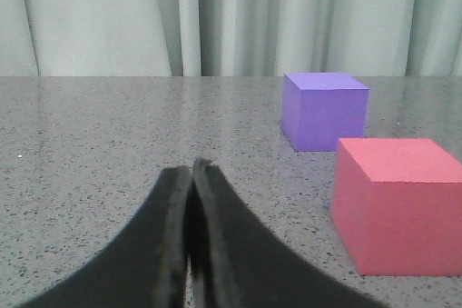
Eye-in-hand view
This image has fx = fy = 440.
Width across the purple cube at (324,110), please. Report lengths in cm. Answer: I'd put it at 7.8 cm.
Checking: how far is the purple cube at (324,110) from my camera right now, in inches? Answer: I'd estimate 15.7 in.
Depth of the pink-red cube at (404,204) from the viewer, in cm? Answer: About 24.0 cm.
